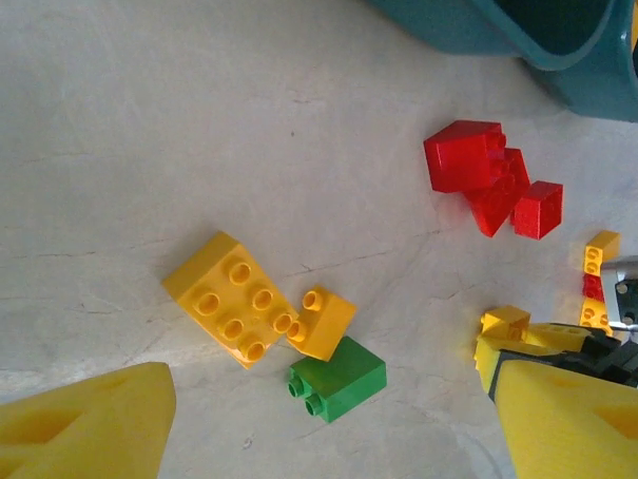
Query: in this photo, which way does the green brick at (337, 380) have to slide to end up at the large yellow brick at (230, 298): right or left? Return JSON.
Result: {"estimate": "left"}
Query: With fingertips that can travel 5cm in a straight line, would the gripper fail to reach the small orange brick at (322, 323)? Return JSON.
Result: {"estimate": true}
Query: As the frame is displayed, does the green brick at (337, 380) sit down or up from the large yellow brick at (230, 298)? Return JSON.
Result: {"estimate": "down"}
